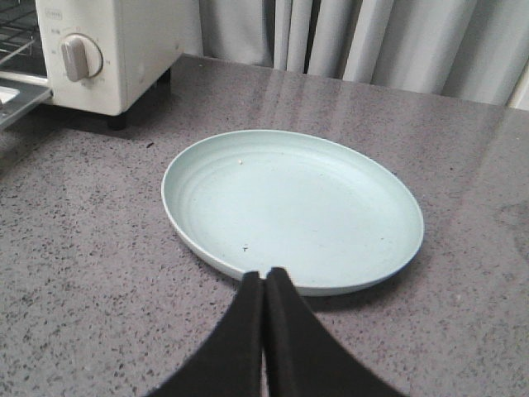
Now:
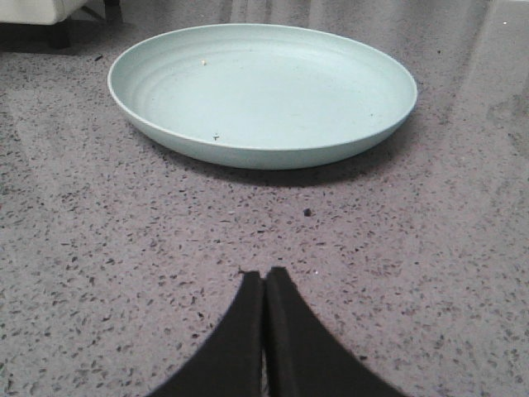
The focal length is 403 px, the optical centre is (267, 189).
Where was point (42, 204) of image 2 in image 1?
[97, 305]
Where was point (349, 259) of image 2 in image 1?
hidden
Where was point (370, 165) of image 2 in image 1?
[376, 294]
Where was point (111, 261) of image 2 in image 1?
[151, 372]
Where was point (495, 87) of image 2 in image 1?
[497, 216]
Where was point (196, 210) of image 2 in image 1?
hidden
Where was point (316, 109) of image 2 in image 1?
[334, 226]
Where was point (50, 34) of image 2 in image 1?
[110, 117]
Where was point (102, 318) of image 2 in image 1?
out of view
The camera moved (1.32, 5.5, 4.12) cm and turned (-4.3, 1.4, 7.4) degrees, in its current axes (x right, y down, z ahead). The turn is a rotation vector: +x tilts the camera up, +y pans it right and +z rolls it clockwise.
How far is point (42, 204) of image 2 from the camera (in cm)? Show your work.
Same point in image 1: (97, 305)
Lens distortion: small
Corrected for the turn = (97, 305) rotated by (4.3, -1.4, -7.4) degrees = (103, 295)
Shift in y = 295 - 204 = 91 px
Pixels from centre = 295 - 189 = 106 px
Depth = (focal length * move down - pixels from centre * move ahead) / shift = (403 * 5.5 - 106 * 4.12) / 91 = (2216.5 - 436.72) / 91 = 1779.78 / 91 = 19.6 cm
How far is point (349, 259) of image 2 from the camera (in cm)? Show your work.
Same point in image 1: hidden, so can't triangulate
Estimated depth: about 18.1 cm
